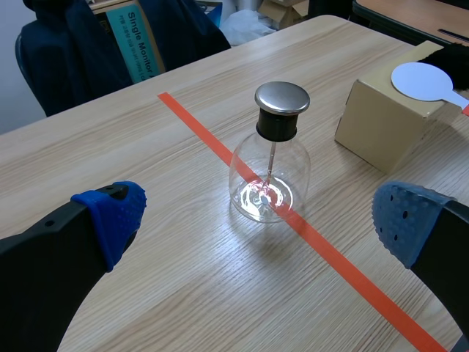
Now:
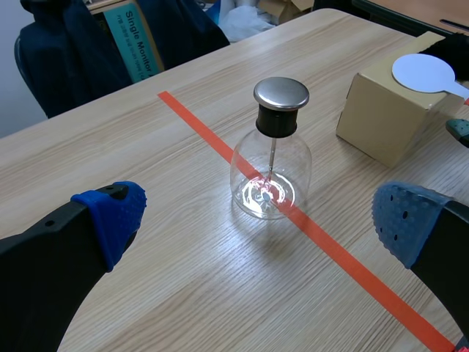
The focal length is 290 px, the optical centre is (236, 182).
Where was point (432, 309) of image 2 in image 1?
[427, 315]
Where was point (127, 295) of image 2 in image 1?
[123, 295]
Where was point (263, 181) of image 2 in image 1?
[261, 184]
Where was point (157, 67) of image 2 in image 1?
[158, 68]
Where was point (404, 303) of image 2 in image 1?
[400, 309]
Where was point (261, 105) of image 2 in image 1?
[262, 109]
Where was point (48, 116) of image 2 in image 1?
[47, 115]
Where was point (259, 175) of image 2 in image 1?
[258, 178]
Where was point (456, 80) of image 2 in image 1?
[453, 89]
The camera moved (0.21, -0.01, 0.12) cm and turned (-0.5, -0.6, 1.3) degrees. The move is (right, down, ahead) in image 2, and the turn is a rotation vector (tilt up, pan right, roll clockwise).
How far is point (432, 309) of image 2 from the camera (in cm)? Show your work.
Match in image 1: (427, 315)
Lens distortion: small
Corrected for the turn = (427, 315) rotated by (0.5, 0.6, -1.3) degrees = (434, 308)
Shift in x = 434 - 432 = 2 px, too small to triangulate
Depth ~ 27.9 cm
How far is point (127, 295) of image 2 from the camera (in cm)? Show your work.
Match in image 1: (123, 295)
Lens distortion: small
Corrected for the turn = (123, 295) rotated by (0.5, 0.6, -1.3) degrees = (129, 294)
Shift in x = 129 - 127 = 2 px, too small to triangulate
Depth ~ 29.9 cm
